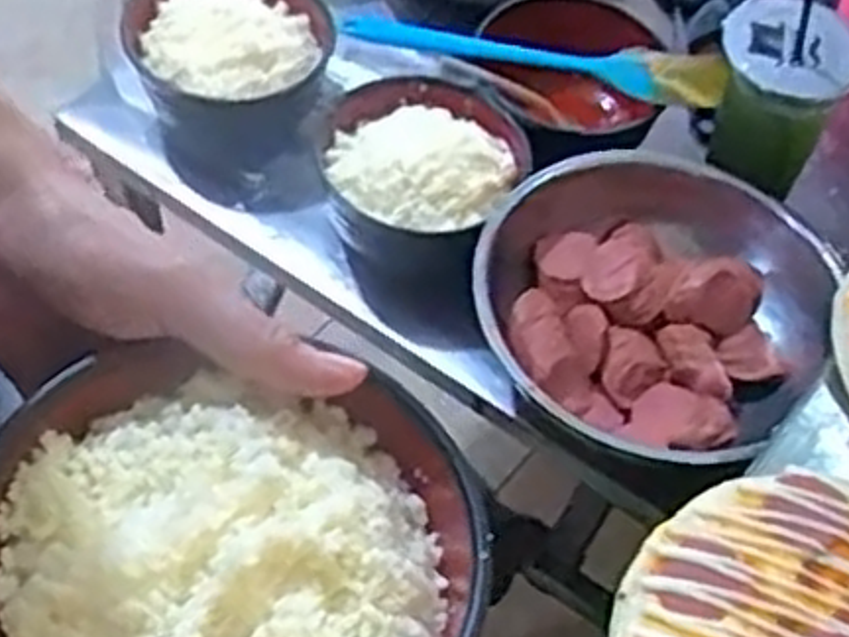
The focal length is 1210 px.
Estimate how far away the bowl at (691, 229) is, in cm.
78.0
